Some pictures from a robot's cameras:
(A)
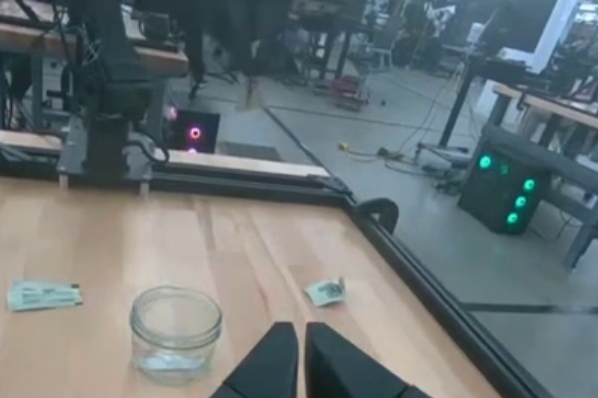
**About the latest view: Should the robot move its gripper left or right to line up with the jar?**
Left.

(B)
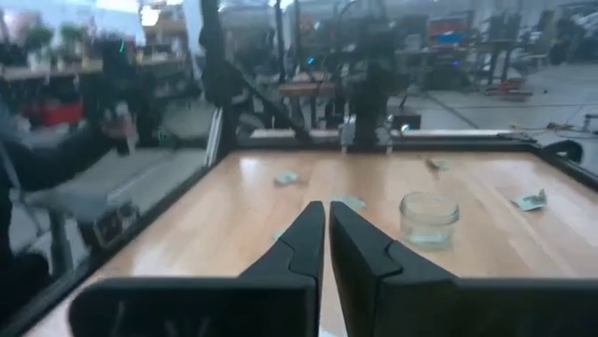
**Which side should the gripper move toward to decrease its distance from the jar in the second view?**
Right.

